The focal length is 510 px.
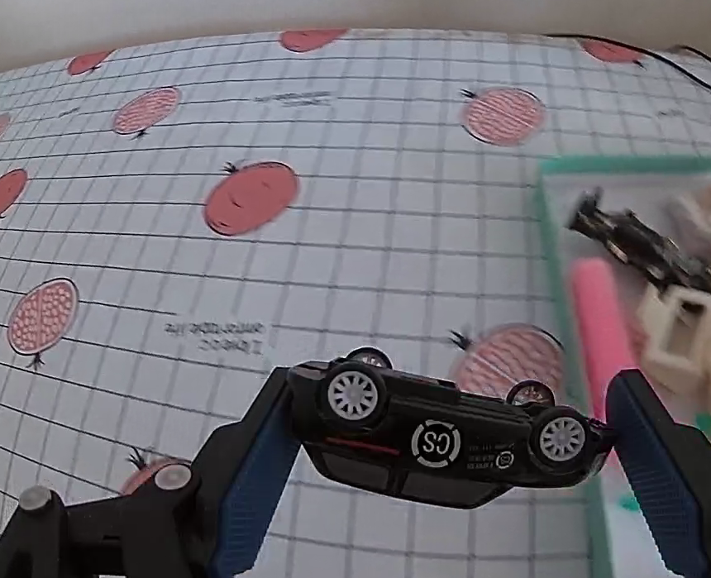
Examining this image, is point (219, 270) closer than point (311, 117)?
Yes

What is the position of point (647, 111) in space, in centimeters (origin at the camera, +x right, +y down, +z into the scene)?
(23.7, -14.6, 34.9)

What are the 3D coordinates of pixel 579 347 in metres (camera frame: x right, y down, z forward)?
(0.111, 0.031, 0.236)

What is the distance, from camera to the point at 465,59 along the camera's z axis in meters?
0.406

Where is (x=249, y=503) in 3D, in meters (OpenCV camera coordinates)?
(-0.020, 0.037, 0.082)

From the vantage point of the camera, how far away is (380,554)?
0.741ft

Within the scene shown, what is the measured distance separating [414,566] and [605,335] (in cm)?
15.1

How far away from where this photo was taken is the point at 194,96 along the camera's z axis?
1.412ft

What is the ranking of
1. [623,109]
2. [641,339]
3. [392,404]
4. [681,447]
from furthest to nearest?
[623,109] > [641,339] > [392,404] > [681,447]

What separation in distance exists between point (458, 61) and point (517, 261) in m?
0.213

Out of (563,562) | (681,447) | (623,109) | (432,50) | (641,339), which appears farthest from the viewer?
(432,50)

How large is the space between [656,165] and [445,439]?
0.290m

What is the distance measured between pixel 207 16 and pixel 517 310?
50.9cm

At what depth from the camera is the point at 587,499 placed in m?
0.218

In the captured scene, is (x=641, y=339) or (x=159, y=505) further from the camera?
(x=641, y=339)

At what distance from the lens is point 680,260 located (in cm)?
24.4

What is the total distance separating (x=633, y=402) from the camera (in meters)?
0.087

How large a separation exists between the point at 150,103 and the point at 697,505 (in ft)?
1.635

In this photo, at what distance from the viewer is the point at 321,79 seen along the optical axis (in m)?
0.415

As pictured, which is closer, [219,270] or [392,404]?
[392,404]

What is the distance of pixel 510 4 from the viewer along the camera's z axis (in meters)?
0.458

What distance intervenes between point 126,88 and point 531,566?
529 millimetres

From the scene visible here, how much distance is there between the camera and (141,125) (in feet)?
1.386
